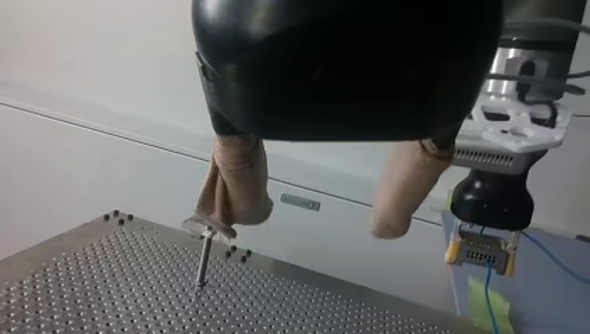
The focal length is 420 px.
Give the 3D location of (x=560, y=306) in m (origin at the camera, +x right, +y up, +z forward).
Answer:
(0.532, -0.259, 0.867)

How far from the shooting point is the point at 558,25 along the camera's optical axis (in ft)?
1.021

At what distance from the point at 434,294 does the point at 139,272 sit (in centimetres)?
87.1

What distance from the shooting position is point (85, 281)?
0.587 metres

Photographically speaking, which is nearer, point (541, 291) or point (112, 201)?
point (541, 291)

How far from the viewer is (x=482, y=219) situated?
1.240ft

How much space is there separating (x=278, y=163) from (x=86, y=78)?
73.1cm

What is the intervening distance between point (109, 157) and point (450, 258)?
1.141 meters

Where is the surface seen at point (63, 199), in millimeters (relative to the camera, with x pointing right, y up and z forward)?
(-765, -63, 1373)

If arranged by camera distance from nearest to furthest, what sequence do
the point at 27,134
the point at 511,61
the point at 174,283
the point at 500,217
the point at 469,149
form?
1. the point at 469,149
2. the point at 511,61
3. the point at 500,217
4. the point at 174,283
5. the point at 27,134

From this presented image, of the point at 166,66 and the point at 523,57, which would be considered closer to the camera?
the point at 523,57

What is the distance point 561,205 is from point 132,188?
132.5cm

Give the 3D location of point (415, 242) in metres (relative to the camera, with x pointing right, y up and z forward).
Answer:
(0.326, -0.177, 1.195)

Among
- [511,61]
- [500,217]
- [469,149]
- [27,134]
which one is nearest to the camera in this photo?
[469,149]

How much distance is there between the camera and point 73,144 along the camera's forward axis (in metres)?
1.313

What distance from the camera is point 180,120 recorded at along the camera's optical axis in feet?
4.765

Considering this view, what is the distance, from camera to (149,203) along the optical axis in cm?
131.6

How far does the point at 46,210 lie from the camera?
139.7 centimetres

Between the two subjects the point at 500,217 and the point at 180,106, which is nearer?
the point at 500,217

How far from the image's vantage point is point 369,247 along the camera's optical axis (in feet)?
3.993

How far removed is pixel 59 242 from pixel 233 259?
0.903 feet

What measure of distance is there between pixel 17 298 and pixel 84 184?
2.949 ft

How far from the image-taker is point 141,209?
1.326m
